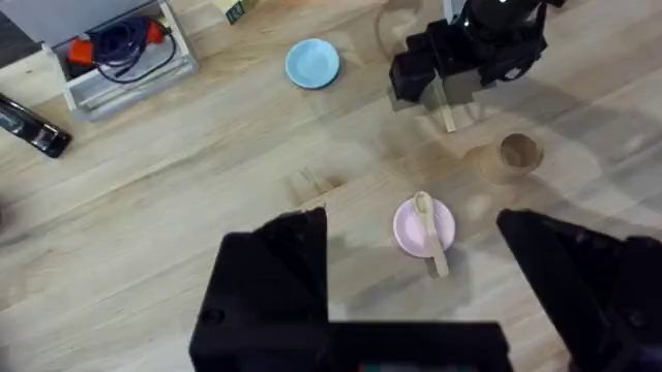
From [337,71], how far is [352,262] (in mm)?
276

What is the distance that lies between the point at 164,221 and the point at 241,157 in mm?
138

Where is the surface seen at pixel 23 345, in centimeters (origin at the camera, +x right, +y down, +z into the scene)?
(-40.4, 20.7, 49.9)

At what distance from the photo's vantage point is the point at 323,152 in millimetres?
530

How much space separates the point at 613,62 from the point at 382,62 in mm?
324

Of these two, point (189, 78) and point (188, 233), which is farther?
point (189, 78)

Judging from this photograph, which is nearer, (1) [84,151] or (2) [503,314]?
(2) [503,314]

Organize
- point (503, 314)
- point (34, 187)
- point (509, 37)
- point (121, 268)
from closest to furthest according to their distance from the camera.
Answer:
point (509, 37)
point (503, 314)
point (121, 268)
point (34, 187)

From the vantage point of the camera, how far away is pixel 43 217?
0.54 meters

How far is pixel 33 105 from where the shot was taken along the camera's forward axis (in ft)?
1.89

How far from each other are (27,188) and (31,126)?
0.310ft

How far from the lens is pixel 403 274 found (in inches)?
19.21

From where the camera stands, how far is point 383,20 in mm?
569

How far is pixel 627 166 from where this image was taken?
0.50 metres

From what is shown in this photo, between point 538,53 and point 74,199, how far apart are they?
624 mm

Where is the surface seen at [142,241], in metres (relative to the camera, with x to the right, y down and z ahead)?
(-0.256, 0.071, 0.520)

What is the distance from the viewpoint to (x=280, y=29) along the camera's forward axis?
57.7 cm

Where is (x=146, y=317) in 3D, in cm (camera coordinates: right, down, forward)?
(-24.0, 16.9, 49.7)

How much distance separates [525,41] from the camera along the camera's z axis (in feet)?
1.27

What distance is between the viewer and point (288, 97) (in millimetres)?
552

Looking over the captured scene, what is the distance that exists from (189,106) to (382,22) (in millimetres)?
315

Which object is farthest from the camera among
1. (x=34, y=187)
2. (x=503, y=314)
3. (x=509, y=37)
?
(x=34, y=187)
